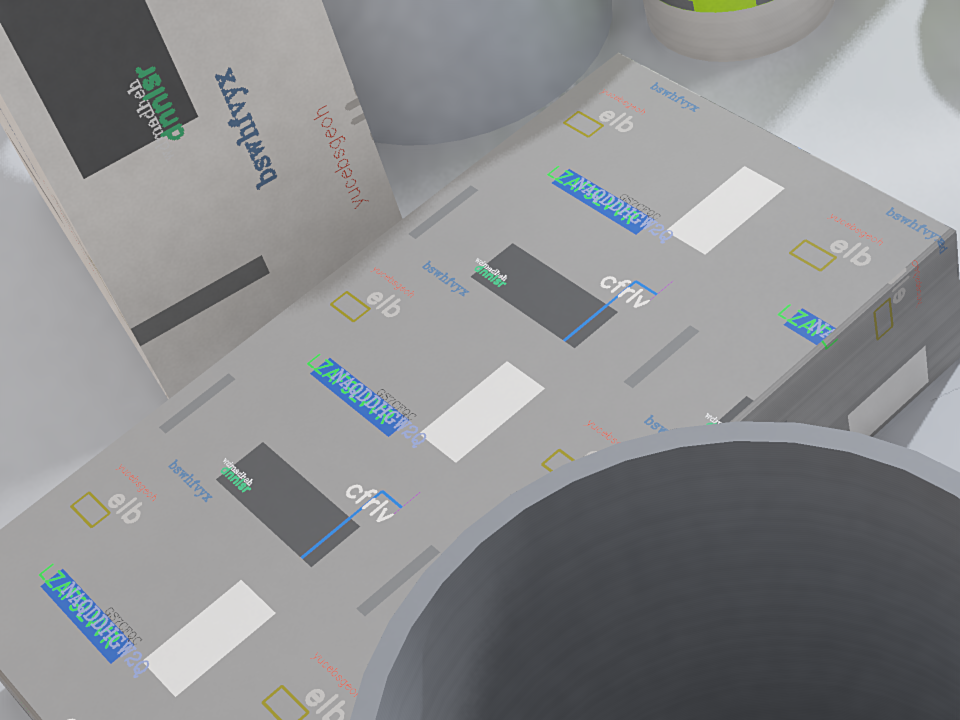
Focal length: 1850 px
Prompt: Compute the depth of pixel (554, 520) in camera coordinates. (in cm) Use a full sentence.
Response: In this image, the depth of pixel (554, 520) is roughly 22.6 cm.

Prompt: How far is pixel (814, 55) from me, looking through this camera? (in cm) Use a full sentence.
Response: Looking through the camera, pixel (814, 55) is about 43.6 cm away.

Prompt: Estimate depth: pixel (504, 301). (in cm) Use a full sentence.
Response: Pixel (504, 301) sits 35.5 cm from the camera.

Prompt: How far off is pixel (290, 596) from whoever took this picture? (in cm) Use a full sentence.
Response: Measured from the camera, pixel (290, 596) is 32.0 cm away.

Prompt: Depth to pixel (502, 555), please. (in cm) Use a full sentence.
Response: The image puts pixel (502, 555) at a depth of 22.4 cm.

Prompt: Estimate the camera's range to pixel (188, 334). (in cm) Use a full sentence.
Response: The camera depth at pixel (188, 334) is 39.4 cm.

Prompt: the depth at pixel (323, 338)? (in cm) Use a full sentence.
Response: The distance from the camera to pixel (323, 338) is 36.0 cm.

